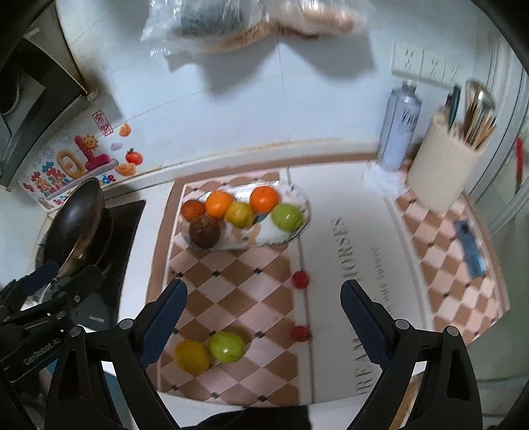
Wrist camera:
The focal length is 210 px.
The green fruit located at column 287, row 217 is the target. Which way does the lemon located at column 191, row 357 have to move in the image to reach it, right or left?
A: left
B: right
B: right
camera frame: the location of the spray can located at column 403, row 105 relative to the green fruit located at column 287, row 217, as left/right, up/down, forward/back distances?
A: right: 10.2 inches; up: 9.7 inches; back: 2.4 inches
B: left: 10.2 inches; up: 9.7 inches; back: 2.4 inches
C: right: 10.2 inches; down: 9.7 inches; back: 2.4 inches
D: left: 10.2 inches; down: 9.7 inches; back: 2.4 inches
A: right: 10.2 inches; up: 9.7 inches; back: 2.4 inches
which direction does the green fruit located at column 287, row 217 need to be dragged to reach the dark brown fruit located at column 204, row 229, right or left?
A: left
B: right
A: left
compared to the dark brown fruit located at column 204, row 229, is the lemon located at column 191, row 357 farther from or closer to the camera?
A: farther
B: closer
B: closer
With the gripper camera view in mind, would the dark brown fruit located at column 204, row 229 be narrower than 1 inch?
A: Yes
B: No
B: No
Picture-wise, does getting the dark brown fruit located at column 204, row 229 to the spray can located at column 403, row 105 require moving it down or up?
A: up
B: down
A: up
